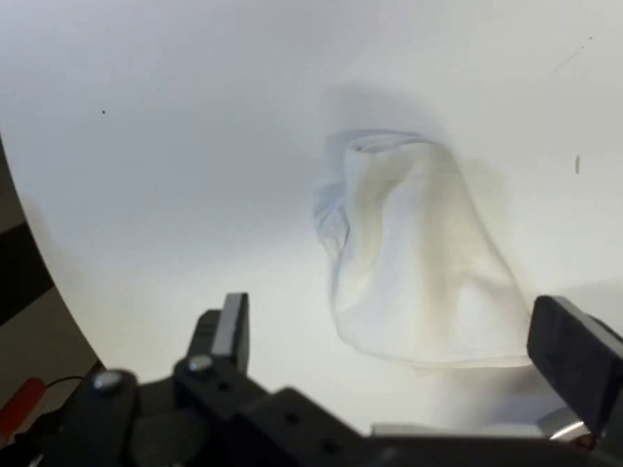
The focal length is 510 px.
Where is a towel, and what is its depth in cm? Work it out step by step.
Pixel: (429, 307)
Edges: (326, 251), (496, 248)
Size in pixels = √((496 − 326)² + (251 − 248)²) = 170 px
Actual size ≈ 12.5 cm
Distance from the camera = focal length × actual size / size in pixels = 510 × 12.5 / 170 = 37.5 cm
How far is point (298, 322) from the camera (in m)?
0.400
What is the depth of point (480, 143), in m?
0.361
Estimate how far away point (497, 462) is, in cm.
9.0
